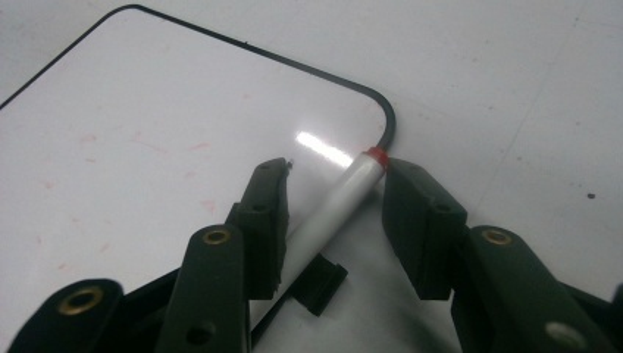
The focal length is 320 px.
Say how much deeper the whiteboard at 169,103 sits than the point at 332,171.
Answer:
It's 3.6 cm farther away.
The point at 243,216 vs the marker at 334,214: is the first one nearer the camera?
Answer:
Yes
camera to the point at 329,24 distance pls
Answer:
16.2 cm, roughly.
